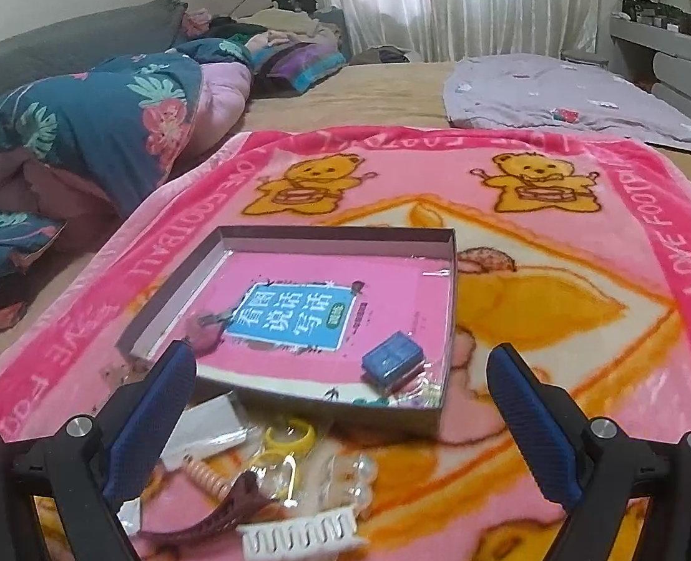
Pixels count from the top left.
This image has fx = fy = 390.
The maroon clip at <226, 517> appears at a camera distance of 19.2 cm.
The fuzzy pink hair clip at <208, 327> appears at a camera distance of 35.3 cm.
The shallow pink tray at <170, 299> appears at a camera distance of 40.6 cm.
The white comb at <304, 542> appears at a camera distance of 18.1 cm.
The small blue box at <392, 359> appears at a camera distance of 29.7 cm.
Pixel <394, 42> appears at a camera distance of 234.4 cm.
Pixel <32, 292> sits 51.9 cm from the camera.
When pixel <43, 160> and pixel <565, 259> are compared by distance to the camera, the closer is pixel <565, 259>.
